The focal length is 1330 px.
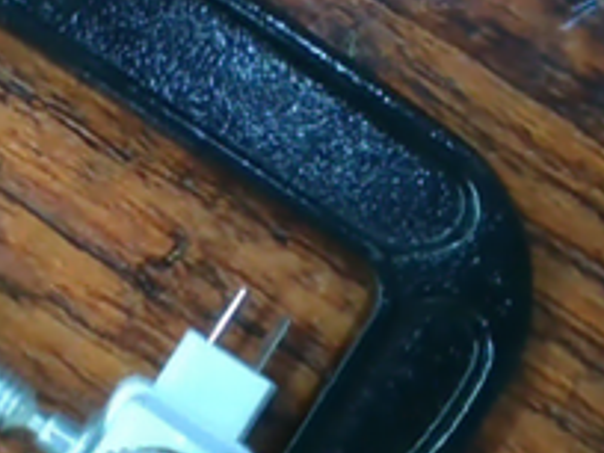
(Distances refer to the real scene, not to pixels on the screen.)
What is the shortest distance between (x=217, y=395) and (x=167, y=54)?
0.092 m

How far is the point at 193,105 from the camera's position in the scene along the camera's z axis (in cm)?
35.8

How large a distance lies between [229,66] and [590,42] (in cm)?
10.3

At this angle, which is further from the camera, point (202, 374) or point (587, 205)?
point (587, 205)

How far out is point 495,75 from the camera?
38.2cm

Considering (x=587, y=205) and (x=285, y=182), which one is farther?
(x=587, y=205)

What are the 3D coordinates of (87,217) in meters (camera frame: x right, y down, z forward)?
(-0.059, -0.002, 0.367)

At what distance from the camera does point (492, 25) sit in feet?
1.253

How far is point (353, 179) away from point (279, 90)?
0.102ft

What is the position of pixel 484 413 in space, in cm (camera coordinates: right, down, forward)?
(4.8, 4.9, 36.5)

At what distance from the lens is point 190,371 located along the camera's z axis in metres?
0.354

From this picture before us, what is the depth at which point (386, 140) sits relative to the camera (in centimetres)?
36.5

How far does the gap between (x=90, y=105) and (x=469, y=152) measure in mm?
105

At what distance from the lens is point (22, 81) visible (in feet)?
1.200

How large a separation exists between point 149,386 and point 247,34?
3.87 inches

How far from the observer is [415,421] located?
0.362m

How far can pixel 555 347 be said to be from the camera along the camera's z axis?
38.2 centimetres

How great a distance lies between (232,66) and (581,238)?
4.29 inches

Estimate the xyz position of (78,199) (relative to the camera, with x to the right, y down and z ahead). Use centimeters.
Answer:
(-6.2, -0.7, 36.7)

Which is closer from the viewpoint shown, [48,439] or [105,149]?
[48,439]

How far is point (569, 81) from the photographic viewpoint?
0.384 m
